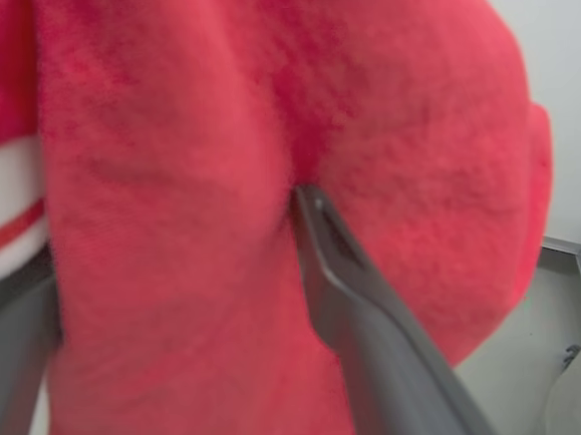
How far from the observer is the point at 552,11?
54.5cm

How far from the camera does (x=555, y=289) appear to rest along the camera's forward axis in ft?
2.58

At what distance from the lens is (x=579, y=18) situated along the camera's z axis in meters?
0.54

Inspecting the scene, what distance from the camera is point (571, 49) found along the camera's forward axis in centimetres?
56.8

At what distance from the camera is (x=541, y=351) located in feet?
2.33
